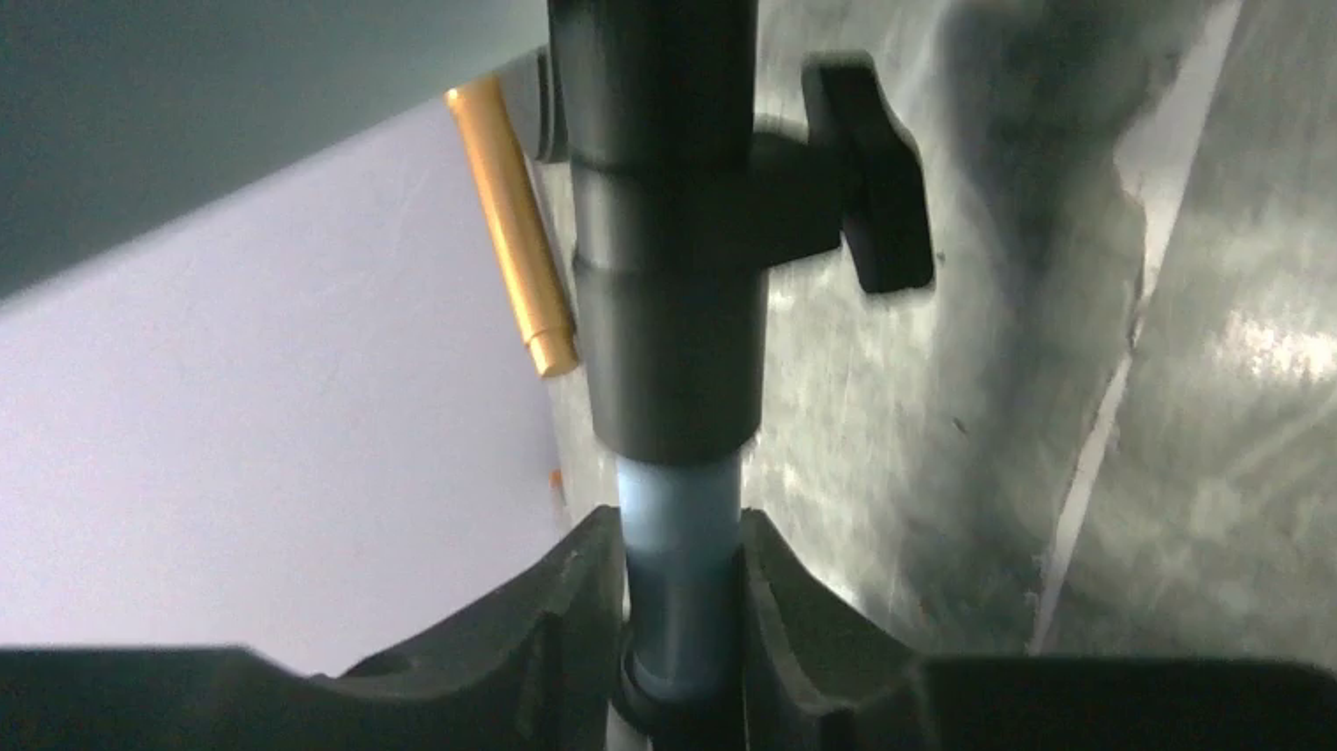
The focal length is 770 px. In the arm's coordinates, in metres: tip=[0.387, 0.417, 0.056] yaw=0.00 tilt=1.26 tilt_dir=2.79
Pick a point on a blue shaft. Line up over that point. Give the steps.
Blue shaft: pixel (681, 501)
Where the gripper would land: (852, 478)
Error right in the picture ~ 0.034 m, after correcting for the viewing angle (in raw pixels, the point is left of the landing spot)
Error up in the picture ~ 0.030 m, after correcting for the viewing angle (in raw pixels, the point is below the landing spot)
Picture right, in the arm's axes = (cos(yaw), sin(yaw)) = (cos(0.00), sin(0.00)) = (1.000, 0.000)
Picture up, in the arm's axes = (-sin(yaw), cos(yaw)) = (0.000, 1.000)
Move = error right * picture right + error up * picture up = 0.034 * (1.000, 0.000) + 0.030 * (0.000, 1.000) = (0.034, 0.030) m
New position = tip + move = (0.387, 0.417) + (0.034, 0.030) = (0.421, 0.447) m
Distance to move = sqrt(0.034**2 + 0.030**2) = 0.045 m
Lined up to begin with (within 0.02 m)? 0.045 >= 0.02, so no
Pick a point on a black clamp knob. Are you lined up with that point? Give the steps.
Black clamp knob: pixel (858, 133)
Where the gripper would land: (852, 478)
Error right in the picture ~ 0.024 m
Error up in the picture ~ 0.074 m
Picture right, in the arm's axes = (cos(yaw), sin(yaw)) = (cos(0.00), sin(0.00)) = (1.000, 0.000)
Picture up, in the arm's axes = (-sin(yaw), cos(yaw)) = (0.000, 1.000)
Move = error right * picture right + error up * picture up = 0.024 * (1.000, 0.000) + 0.074 * (0.000, 1.000) = (0.024, 0.074) m
New position = tip + move = (0.387, 0.417) + (0.024, 0.074) = (0.411, 0.491) m
Distance to move = sqrt(0.024**2 + 0.074**2) = 0.078 m
Lined up (within 0.02 m)? 0.078 >= 0.02, so no
